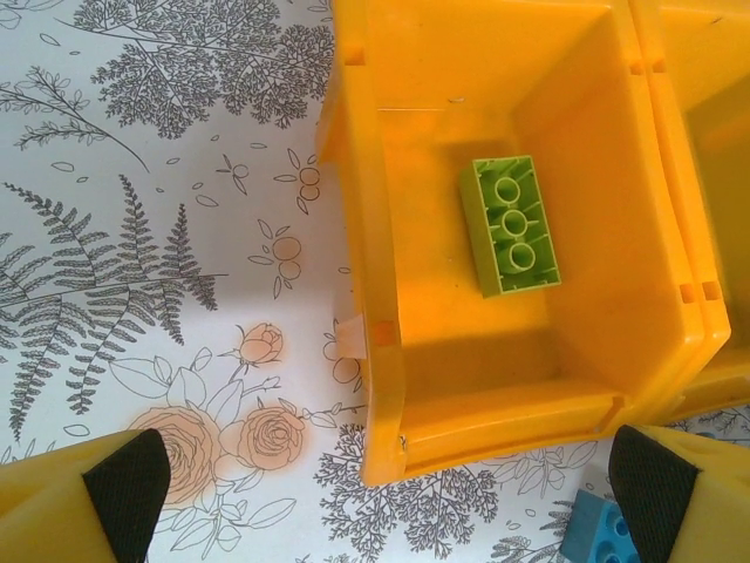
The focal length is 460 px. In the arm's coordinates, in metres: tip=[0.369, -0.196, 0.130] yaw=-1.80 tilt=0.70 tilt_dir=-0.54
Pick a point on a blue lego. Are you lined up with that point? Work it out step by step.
Blue lego: at (598, 536)
Going straight down, the gripper lands at: (321, 413)
Gap right in the picture ≈ 0.122 m
Gap up in the picture ≈ -0.056 m
Picture right, in the arm's axes = (cos(yaw), sin(yaw)) = (cos(-1.80), sin(-1.80)) = (-0.227, -0.974)
Picture up, in the arm's axes = (-sin(yaw), cos(yaw)) = (0.974, -0.227)
Move = gap right × picture right + gap up × picture up = 0.122 × (-0.227, -0.974) + (-0.056) × (0.974, -0.227) = (-0.082, -0.106) m
New position = tip + move = (0.369, -0.196) + (-0.082, -0.106) = (0.287, -0.302) m
Length of the move = √((-0.082)² + (-0.106)²) = 0.134 m
Lined up (within 0.02 m)? 0.134 ≥ 0.02, so no
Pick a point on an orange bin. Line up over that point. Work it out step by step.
Orange bin: at (441, 85)
Going straight down, the gripper lands at: (321, 413)
Gap right in the picture ≈ 0.048 m
Gap up in the picture ≈ 0.145 m
Picture right, in the arm's axes = (cos(yaw), sin(yaw)) = (cos(-1.80), sin(-1.80)) = (-0.227, -0.974)
Picture up, in the arm's axes = (-sin(yaw), cos(yaw)) = (0.974, -0.227)
Move = gap right × picture right + gap up × picture up = 0.048 × (-0.227, -0.974) + 0.145 × (0.974, -0.227) = (0.130, -0.080) m
New position = tip + move = (0.369, -0.196) + (0.130, -0.080) = (0.499, -0.276) m
Length of the move = √(0.130² + (-0.080)²) = 0.153 m
Already lined up (within 0.02 m)? 0.153 ≥ 0.02, so no
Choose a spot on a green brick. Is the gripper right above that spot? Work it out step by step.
Green brick: at (504, 208)
Going straight down, the gripper lands at: (321, 413)
Gap right in the picture ≈ 0.081 m
Gap up in the picture ≈ 0.092 m
Picture right, in the arm's axes = (cos(yaw), sin(yaw)) = (cos(-1.80), sin(-1.80)) = (-0.227, -0.974)
Picture up, in the arm's axes = (-sin(yaw), cos(yaw)) = (0.974, -0.227)
Move = gap right × picture right + gap up × picture up = 0.081 × (-0.227, -0.974) + 0.092 × (0.974, -0.227) = (0.071, -0.100) m
New position = tip + move = (0.369, -0.196) + (0.071, -0.100) = (0.440, -0.296) m
Length of the move = √(0.071² + (-0.100)²) = 0.123 m
Lined up (within 0.02 m)? 0.123 ≥ 0.02, so no
